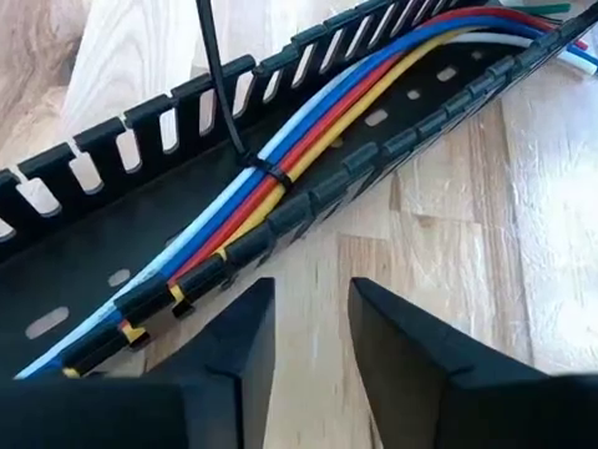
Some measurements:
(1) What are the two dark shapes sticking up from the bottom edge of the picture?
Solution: The gripper's fingers
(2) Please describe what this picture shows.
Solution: A bundle of colourful cables held by a black zip tie lies in a black slotted cable duct on a wooden surface, with two dark gripper fingers in front.
(3) Looking at this photo, what's the depth of the surface at (505, 309)?
Solution: 169 mm
(4) How far does the camera sit from the surface at (450, 166)?
Solution: 189 mm
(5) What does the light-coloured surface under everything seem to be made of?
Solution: Wood
(6) Estimate the extra distance from the camera to the surface at (451, 314) compared with the black slotted channel at (67, 213).
Solution: 43 mm
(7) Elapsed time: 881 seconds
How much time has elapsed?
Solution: 881 seconds
